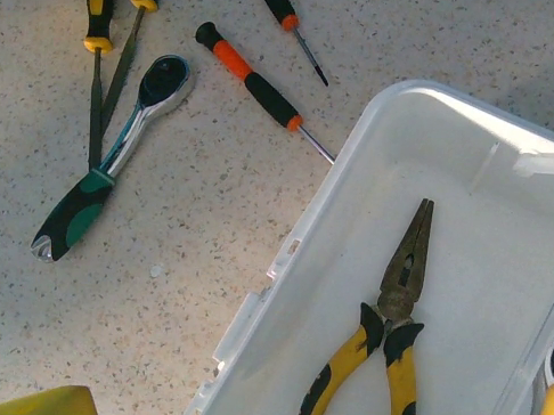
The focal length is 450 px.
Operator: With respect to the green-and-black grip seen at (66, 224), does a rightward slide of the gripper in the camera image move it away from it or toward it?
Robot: away from it
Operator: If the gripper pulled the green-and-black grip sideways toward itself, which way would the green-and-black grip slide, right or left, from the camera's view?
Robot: right
